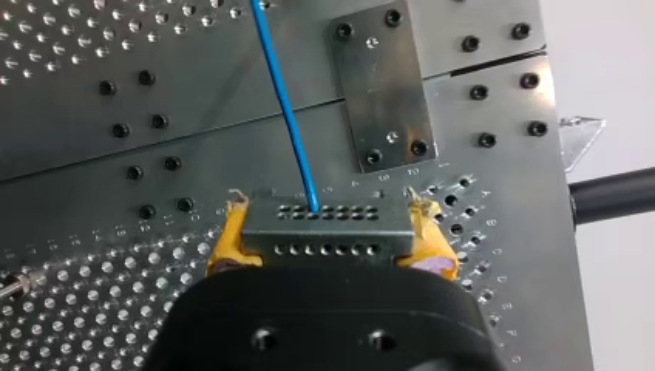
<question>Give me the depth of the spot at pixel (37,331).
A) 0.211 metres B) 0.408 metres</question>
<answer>B) 0.408 metres</answer>
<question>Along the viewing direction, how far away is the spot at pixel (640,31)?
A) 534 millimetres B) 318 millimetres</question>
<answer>B) 318 millimetres</answer>
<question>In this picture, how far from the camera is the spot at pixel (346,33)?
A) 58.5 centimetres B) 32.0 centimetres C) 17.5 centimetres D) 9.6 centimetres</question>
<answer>B) 32.0 centimetres</answer>
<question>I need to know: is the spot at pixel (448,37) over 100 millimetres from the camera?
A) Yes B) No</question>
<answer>A) Yes</answer>
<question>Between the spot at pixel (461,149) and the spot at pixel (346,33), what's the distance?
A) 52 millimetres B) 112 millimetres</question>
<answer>B) 112 millimetres</answer>
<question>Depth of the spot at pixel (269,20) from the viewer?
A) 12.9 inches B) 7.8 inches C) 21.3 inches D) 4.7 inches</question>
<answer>A) 12.9 inches</answer>
